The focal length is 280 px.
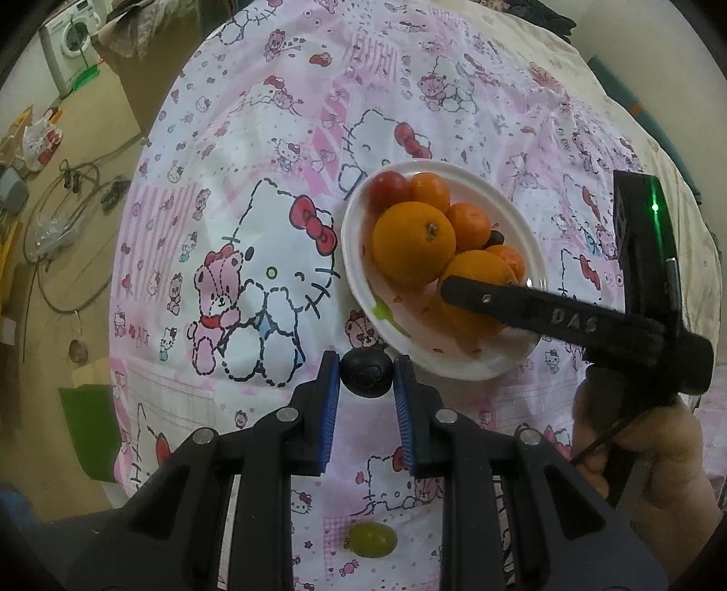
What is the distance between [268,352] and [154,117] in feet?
0.807

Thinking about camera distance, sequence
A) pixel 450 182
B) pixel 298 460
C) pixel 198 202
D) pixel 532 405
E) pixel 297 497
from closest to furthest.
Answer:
1. pixel 298 460
2. pixel 297 497
3. pixel 198 202
4. pixel 532 405
5. pixel 450 182

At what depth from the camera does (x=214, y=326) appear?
0.515 feet

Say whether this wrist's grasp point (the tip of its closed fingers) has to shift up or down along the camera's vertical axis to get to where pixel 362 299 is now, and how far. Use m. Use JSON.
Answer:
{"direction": "up", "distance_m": 0.030}

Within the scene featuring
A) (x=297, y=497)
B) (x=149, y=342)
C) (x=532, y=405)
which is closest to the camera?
(x=297, y=497)

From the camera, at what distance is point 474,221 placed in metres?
0.219

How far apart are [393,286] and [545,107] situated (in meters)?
0.511

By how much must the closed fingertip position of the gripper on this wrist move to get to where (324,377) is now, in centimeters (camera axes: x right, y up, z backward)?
(-1.5, 0.3, 3.1)

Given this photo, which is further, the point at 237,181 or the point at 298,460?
the point at 237,181

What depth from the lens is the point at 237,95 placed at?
21.2 cm

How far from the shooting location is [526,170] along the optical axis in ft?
0.995

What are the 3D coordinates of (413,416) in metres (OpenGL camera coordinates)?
(0.015, -0.037, -0.077)

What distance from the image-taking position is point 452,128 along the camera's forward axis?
0.278 metres

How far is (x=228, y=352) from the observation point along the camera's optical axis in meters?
0.153

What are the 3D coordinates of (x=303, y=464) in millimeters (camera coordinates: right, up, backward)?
(-17, -47, -65)

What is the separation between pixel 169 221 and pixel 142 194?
4.3cm

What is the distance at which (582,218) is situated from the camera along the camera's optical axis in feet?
1.015

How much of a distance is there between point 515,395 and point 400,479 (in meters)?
0.122

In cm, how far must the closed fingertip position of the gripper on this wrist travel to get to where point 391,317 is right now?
7.0

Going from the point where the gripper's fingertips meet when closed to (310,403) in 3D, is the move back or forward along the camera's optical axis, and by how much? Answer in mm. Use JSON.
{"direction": "back", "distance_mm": 45}

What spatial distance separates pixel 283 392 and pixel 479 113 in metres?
0.386

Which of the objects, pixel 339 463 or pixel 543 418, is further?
pixel 543 418

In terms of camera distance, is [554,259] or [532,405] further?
[554,259]

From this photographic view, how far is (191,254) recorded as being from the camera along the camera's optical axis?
0.171 meters

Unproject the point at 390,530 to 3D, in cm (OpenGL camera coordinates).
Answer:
(1.6, -15.8, -13.5)

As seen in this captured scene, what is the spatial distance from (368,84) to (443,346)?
0.308m

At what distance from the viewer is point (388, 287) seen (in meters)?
0.208
